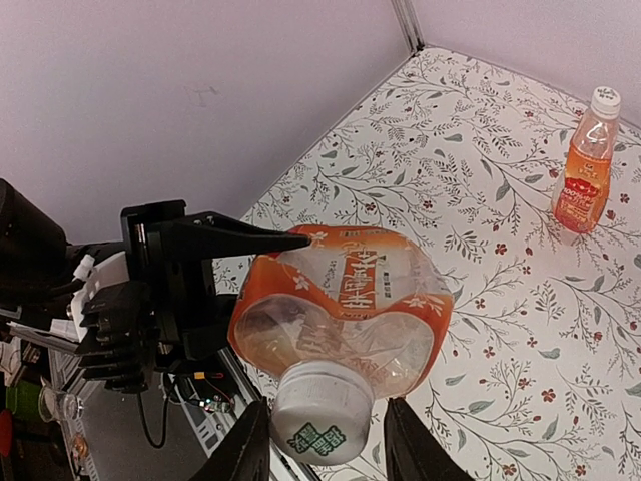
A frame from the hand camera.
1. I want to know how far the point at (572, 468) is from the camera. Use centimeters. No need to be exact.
The camera is 25 centimeters from the point at (572, 468).
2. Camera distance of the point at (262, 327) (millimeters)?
Maybe 142 millimeters.
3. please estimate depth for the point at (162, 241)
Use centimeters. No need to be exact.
The depth is 17 centimeters.
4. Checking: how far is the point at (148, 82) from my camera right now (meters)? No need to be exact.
Depth: 0.45 meters.
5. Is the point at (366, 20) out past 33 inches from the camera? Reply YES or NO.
NO
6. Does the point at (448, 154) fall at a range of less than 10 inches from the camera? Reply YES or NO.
NO
